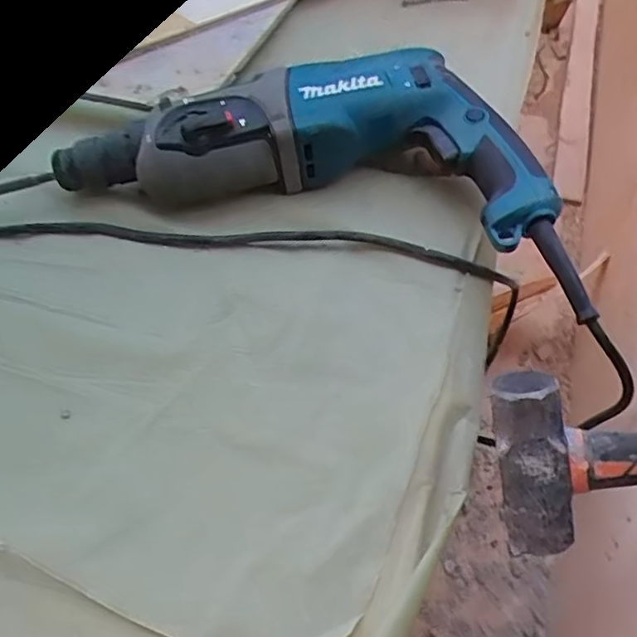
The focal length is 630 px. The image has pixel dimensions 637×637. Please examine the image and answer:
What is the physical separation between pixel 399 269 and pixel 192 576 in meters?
0.264

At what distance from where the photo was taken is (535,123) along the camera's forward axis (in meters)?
1.015

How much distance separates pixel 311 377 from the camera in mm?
438

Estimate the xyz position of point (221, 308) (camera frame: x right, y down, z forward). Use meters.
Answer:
(-0.072, -0.007, 0.468)

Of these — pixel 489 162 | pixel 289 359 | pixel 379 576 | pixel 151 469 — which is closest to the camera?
pixel 379 576

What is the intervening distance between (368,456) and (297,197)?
0.237 meters

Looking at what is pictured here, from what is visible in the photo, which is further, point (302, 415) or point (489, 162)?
point (489, 162)

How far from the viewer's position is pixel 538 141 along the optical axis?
988mm

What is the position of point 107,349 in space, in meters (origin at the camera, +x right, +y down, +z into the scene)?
(-0.153, 0.022, 0.455)

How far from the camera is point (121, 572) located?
1.188 ft

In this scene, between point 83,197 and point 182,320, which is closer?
point 182,320

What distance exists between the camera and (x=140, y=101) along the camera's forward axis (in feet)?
1.884

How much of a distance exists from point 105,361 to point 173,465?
99mm

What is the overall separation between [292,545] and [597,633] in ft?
0.830

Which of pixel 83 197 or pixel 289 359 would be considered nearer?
pixel 289 359

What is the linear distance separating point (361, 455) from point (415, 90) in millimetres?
299

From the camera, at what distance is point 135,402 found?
0.432m

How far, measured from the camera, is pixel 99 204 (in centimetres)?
52.6

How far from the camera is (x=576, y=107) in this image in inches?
41.75

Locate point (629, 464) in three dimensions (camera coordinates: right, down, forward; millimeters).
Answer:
(170, 80, 345)

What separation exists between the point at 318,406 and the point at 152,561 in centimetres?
14.1

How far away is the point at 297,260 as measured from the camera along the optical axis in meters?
0.497

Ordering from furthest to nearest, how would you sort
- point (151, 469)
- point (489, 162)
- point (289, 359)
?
point (489, 162) > point (289, 359) > point (151, 469)
